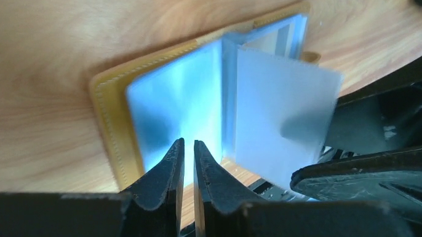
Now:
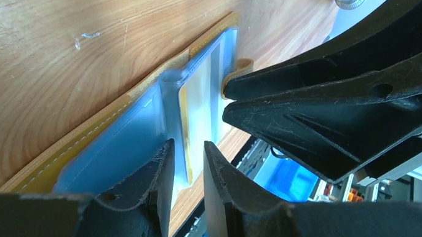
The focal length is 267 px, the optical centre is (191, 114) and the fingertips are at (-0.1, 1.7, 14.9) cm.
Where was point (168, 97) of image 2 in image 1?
[228, 54]
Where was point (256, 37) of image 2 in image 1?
[328, 35]
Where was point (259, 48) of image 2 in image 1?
[330, 49]
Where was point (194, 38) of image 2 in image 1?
[261, 13]
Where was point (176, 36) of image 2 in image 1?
[246, 6]
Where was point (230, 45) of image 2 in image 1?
[298, 32]
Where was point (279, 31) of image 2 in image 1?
[357, 39]
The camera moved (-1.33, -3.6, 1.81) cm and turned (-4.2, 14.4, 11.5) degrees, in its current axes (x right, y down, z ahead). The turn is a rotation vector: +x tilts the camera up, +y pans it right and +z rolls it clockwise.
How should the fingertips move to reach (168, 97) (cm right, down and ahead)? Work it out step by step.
Same point in image 1: (228, 54)
Lens distortion: small
Corrected for the turn = (228, 54) rotated by (4.2, -14.4, -11.5) degrees = (146, 33)
Parallax in y = 33 - 97 = -64 px
Pixels from centre = 33 - 114 = -81 px
Depth = (focal length * move down - pixels from centre * move ahead) / parallax = (267 * (-3.6) - (-81) * 1.81) / (-64) = (-961.2 - (-146.61)) / (-64) = -814.59 / (-64) = 12.7 cm
Right of the camera = (x - centre x) * depth / focal length = (168 - 191) * 12.7 / 267 = -1.1 cm
Down from the camera = (y - centre y) * depth / focal length = (97 - 114) * 12.7 / 267 = -0.8 cm
From the fingertips = (right, down, depth) - fingertips = (-1.1, -0.8, 12.7) - (-0.1, 1.7, 14.9) = (-1.0, -2.5, -2.2) cm
Between the fingers? no
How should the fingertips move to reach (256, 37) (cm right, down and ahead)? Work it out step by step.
Same point in image 1: (328, 35)
Lens distortion: small
Corrected for the turn = (328, 35) rotated by (4.2, -14.4, -11.5) degrees = (236, 3)
Parallax in y = 3 - 37 = -34 px
Pixels from centre = 3 - 114 = -111 px
Depth = (focal length * move down - pixels from centre * move ahead) / parallax = (267 * (-3.6) - (-111) * 1.81) / (-34) = (-961.2 - (-200.91)) / (-34) = -760.29 / (-34) = 22.4 cm
Right of the camera = (x - centre x) * depth / focal length = (256 - 191) * 22.4 / 267 = 5.5 cm
Down from the camera = (y - centre y) * depth / focal length = (37 - 114) * 22.4 / 267 = -6.5 cm
From the fingertips = (right, down, depth) - fingertips = (5.5, -6.5, 22.4) - (-0.1, 1.7, 14.9) = (5.6, -8.2, 7.5) cm
Between the fingers? no
